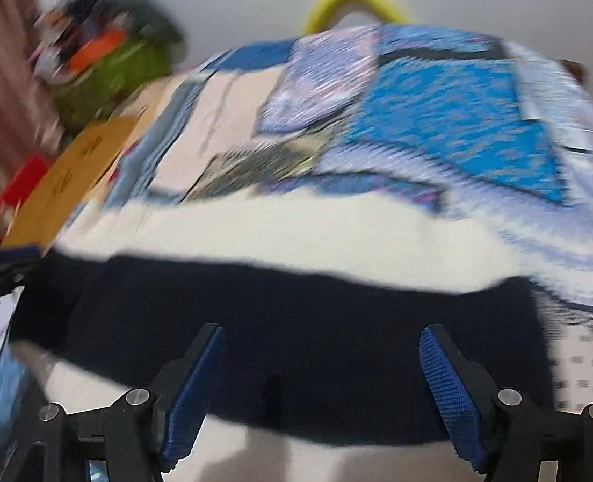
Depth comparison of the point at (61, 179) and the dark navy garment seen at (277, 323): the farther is the point at (61, 179).
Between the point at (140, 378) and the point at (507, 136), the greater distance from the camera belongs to the point at (507, 136).
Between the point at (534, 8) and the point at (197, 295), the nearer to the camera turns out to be the point at (197, 295).
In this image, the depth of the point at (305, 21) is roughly 121.6 cm.
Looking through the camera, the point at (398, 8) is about 104.0 cm away.
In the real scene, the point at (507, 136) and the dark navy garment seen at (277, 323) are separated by 35.2 cm, point to point.
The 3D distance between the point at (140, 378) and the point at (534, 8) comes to 152.7 cm.
